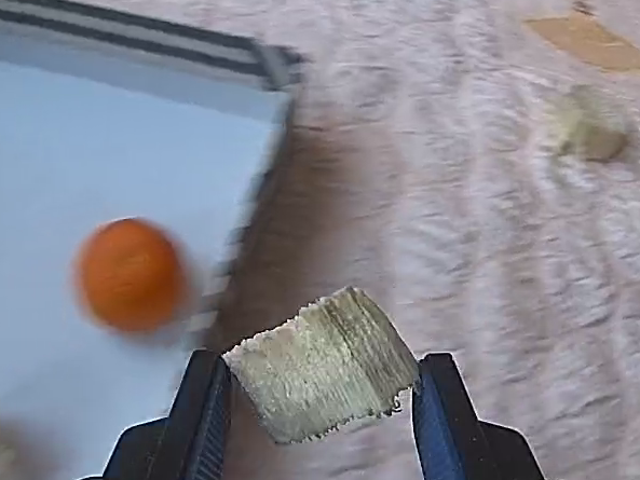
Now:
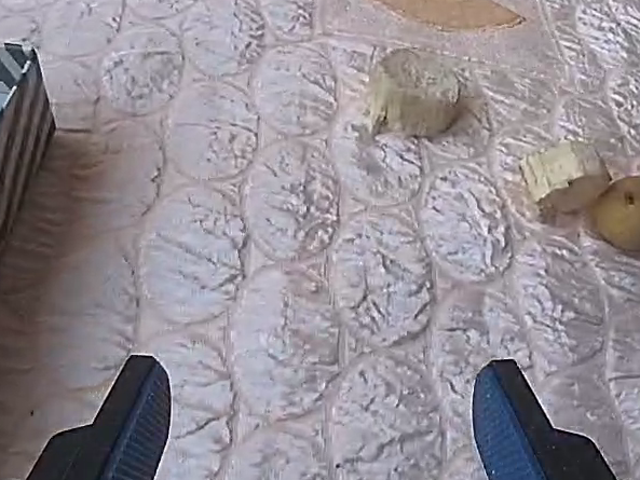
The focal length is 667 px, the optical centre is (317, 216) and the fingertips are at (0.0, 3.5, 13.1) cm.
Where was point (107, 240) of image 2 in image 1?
[353, 226]
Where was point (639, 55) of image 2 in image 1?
out of view
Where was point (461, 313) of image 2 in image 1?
[634, 304]
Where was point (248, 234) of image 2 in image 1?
[477, 229]
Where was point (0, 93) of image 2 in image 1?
[258, 88]
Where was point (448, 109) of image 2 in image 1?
[618, 139]
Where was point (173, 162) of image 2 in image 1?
[404, 164]
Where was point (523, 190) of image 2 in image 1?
out of view
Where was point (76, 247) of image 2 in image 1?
[325, 230]
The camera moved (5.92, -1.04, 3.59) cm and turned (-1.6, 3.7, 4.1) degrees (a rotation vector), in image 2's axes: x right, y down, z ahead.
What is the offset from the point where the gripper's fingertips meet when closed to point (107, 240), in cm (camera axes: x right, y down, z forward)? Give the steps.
In image 1: (353, 226)
Lens distortion: small
Without the rotation = (353, 226) rotated by (1.6, -3.7, -4.1) degrees = (310, 206)
Parallax in x = 310 − 107 = 203 px
Pixels from centre = 310 − 317 = -7 px
Depth = (focal length × move right − pixels from centre × move ahead) ÷ parallax = (667 × 5.92 − (-7) × 3.59) ÷ 203 = (3948.64 − (-25.13)) ÷ 203 = 3973.77 ÷ 203 = 19.6 cm
Right of the camera ≈ -6.4 cm
Down from the camera ≈ 0.7 cm
Offset = (right, down, depth) − fingertips = (-6.4, 0.7, 19.6) − (0.0, 3.5, 13.1) = (-6.4, -2.8, 6.5) cm
Is that point where the fingertips would close? no
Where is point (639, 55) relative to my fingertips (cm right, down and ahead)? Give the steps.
In image 1: out of view, so can't triangulate
Depth ≈ 27.5 cm
Right of the camera ≈ 14.8 cm
Down from the camera ≈ -7.4 cm
Offset = (right, down, depth) − fingertips = (14.8, -7.4, 27.5) − (0.0, 3.5, 13.1) = (14.8, -10.9, 14.4) cm
Is that point where the fingertips would close? no
